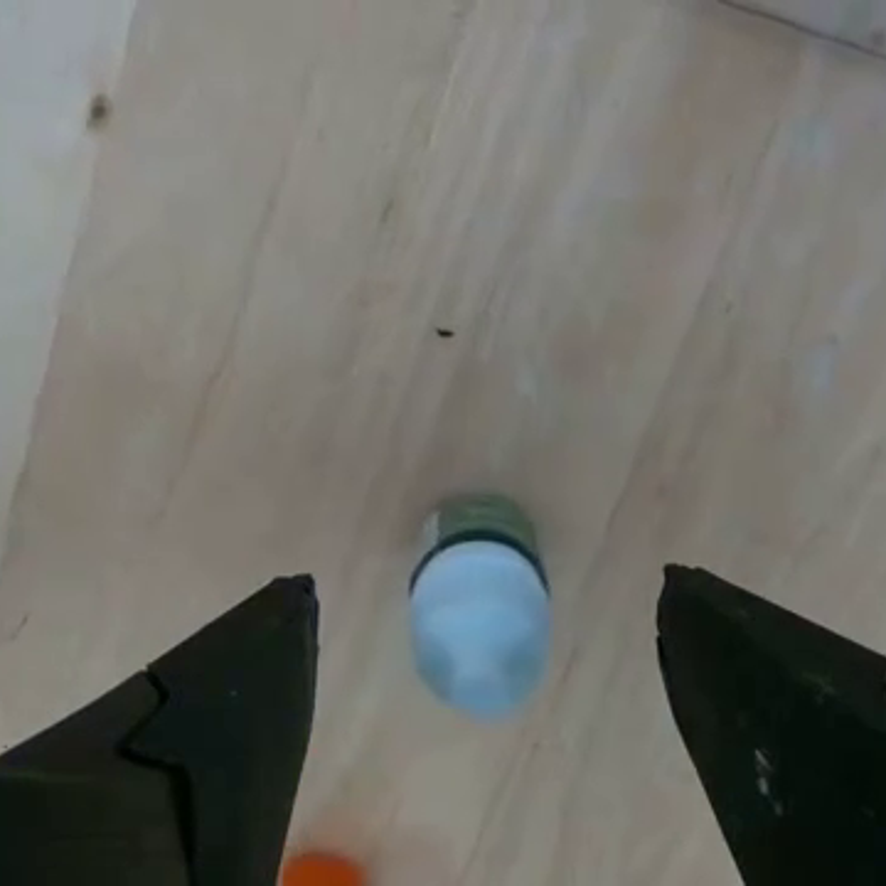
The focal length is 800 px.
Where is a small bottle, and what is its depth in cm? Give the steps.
Location: (478, 604)
Edge pixels: (412, 605), (550, 605)
Apparent span = 550 - 412 = 138 px
Real span: about 1.7 cm
Depth = focal length * real span / apparent span = 800 * 1.7 / 138 = 9.9 cm
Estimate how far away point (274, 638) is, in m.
0.083
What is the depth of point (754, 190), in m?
0.113
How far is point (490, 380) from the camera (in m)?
0.121
